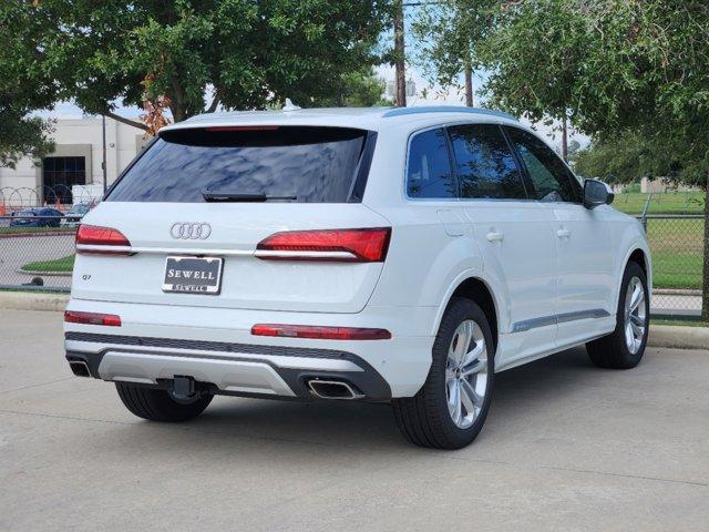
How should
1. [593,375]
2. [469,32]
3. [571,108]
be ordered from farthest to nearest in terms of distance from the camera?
[469,32] → [571,108] → [593,375]

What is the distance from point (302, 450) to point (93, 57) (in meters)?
16.4

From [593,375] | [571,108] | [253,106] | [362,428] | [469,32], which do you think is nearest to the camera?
[362,428]

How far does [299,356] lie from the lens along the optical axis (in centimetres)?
545

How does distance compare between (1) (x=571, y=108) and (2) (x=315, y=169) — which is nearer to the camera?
(2) (x=315, y=169)

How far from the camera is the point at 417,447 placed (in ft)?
20.7

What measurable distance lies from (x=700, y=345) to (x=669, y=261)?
441 inches

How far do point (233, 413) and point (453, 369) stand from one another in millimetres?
1833

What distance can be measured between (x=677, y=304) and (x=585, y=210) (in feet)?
22.7

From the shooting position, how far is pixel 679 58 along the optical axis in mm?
10109

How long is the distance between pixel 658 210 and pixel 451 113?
198ft

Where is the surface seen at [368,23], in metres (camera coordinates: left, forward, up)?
(-0.28, 22.91, 4.97)

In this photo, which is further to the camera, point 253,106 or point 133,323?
point 253,106

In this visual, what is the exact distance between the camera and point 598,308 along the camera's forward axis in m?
8.19

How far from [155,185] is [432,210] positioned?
1.52 m

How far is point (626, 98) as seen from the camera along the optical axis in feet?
35.7

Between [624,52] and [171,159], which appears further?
[624,52]

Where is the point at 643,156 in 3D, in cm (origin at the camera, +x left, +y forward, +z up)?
(-1501, 5797, 567)

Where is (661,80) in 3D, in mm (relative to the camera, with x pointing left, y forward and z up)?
(-2846, 10320, 1718)

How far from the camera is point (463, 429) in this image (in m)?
6.21

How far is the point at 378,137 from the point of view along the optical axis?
19.2 ft

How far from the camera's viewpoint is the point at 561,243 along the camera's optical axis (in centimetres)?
755

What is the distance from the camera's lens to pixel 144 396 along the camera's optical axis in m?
6.84
